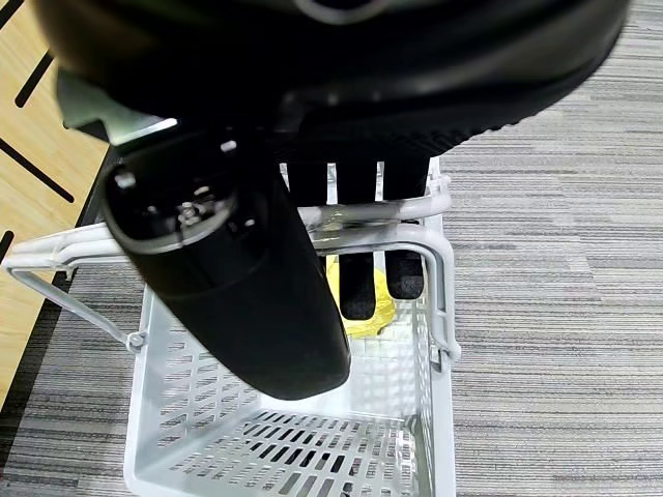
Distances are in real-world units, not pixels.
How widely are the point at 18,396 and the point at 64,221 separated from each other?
355mm

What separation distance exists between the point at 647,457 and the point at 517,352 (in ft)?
0.867

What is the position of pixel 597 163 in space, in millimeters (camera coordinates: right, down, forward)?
(710, -253, 826)

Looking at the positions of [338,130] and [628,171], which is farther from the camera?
[628,171]

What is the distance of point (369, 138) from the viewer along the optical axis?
0.065m

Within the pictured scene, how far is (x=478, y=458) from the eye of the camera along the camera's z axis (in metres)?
0.539

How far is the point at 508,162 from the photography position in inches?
32.88

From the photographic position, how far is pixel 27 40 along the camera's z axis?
22.28 inches

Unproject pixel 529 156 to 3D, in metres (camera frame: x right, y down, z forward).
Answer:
(0.538, -0.273, 0.840)

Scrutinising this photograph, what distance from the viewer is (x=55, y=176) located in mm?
635

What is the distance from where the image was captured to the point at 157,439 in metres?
0.288

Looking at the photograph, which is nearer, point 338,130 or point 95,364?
point 338,130

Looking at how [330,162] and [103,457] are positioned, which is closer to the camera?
[330,162]

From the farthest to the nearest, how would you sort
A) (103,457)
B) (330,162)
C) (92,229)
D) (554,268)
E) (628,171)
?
(628,171) > (554,268) > (103,457) > (92,229) > (330,162)

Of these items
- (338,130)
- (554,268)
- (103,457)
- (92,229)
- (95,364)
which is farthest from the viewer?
(554,268)

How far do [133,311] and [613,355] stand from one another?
99.0 cm

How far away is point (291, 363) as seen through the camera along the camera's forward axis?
93 mm

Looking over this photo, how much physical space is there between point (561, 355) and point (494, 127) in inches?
28.74

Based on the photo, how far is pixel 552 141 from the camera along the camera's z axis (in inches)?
33.94

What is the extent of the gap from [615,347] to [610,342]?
0.013m

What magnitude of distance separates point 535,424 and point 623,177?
2.256 ft

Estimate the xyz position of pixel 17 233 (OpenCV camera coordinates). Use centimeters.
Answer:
(-56.7, -4.4, 55.4)

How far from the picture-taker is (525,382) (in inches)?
23.36
